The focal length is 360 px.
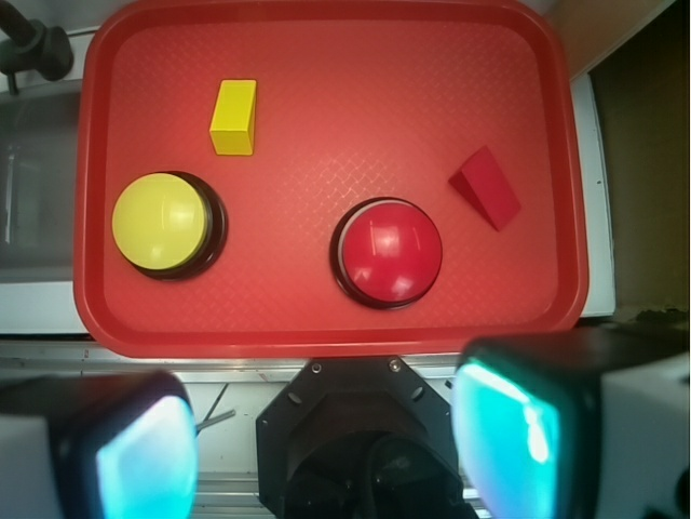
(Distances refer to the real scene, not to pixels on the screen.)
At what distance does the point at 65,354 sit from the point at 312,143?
0.275 metres

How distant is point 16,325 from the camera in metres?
0.289

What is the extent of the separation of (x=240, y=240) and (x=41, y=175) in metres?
0.191

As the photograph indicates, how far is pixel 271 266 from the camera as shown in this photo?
290mm

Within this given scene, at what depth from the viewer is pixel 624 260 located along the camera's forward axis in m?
0.300

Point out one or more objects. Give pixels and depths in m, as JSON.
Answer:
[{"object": "red tray", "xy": [324, 54], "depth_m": 0.303}, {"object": "red wedge block", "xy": [486, 185], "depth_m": 0.290}, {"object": "red dome button", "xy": [389, 250], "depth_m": 0.263}, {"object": "yellow button", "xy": [160, 223], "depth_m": 0.248}]

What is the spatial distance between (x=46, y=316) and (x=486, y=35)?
0.458 m

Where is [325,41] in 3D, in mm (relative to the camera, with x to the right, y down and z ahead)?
(-2, -194, 303)

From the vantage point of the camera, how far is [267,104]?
0.298 m

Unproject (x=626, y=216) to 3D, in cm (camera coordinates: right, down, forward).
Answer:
(26.4, -4.2, 29.5)

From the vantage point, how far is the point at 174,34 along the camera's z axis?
30.0 centimetres

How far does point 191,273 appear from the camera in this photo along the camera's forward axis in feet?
0.895

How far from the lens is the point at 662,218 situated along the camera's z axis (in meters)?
0.261

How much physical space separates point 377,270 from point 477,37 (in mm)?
234

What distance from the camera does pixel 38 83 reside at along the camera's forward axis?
29.9 cm
